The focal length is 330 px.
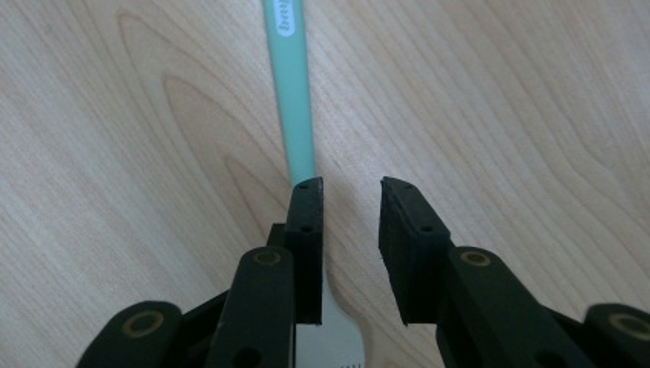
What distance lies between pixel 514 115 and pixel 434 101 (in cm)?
3.6

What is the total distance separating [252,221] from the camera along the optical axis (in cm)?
13.5

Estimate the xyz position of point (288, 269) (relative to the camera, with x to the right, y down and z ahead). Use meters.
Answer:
(-0.007, 0.017, 0.066)

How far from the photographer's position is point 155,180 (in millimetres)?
131

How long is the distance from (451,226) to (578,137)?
0.070m

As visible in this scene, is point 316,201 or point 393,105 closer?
point 316,201

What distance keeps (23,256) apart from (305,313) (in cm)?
12.3

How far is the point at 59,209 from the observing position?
0.421ft

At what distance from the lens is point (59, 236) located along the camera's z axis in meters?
0.129

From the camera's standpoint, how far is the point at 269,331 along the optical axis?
0.166 ft

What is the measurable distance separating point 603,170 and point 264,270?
0.527 feet

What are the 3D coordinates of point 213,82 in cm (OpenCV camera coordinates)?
(-4.4, -4.0, 13.1)

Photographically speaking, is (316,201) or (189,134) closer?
(316,201)

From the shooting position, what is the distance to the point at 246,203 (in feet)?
0.442

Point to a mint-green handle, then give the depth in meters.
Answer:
[295, 92], 0.130 meters

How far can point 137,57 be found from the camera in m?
0.129

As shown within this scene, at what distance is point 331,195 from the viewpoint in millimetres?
138
